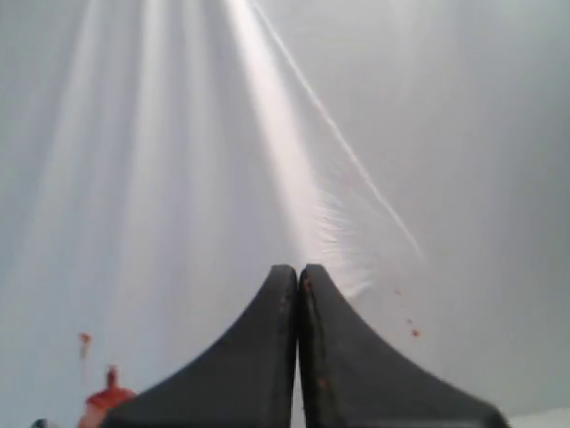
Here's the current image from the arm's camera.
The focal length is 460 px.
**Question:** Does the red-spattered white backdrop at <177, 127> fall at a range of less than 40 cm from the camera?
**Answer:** no

